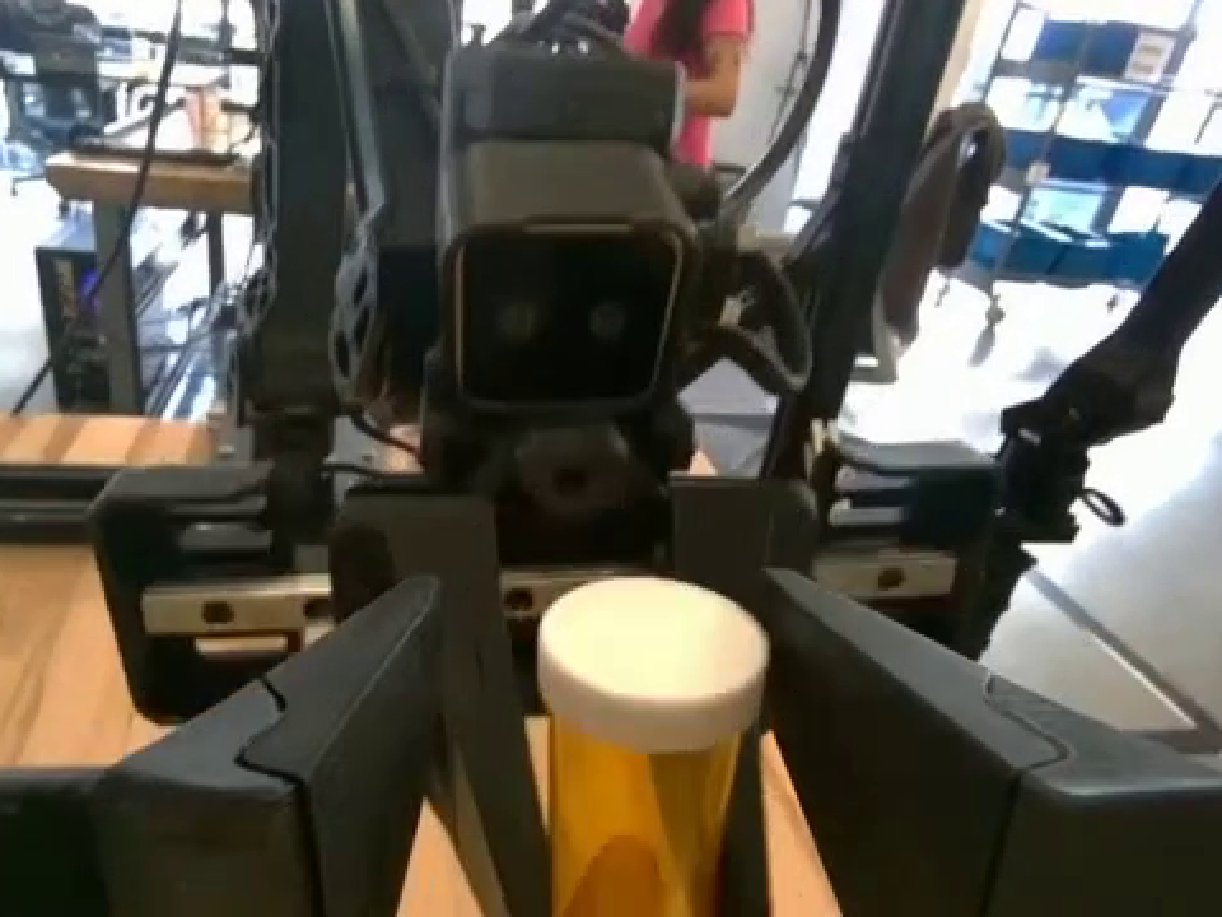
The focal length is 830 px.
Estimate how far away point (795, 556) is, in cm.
15.2
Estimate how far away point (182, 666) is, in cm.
17.2
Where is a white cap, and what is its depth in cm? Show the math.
Pixel: (655, 648)
Endpoints: (538, 666), (765, 666)
Size in the image = 765 − 538 = 227 px
Real size ≈ 2.5 cm
Distance from the camera = focal length × real size / size in the image = 830 × 2.5 / 227 = 9.1 cm
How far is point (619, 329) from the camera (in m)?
0.165
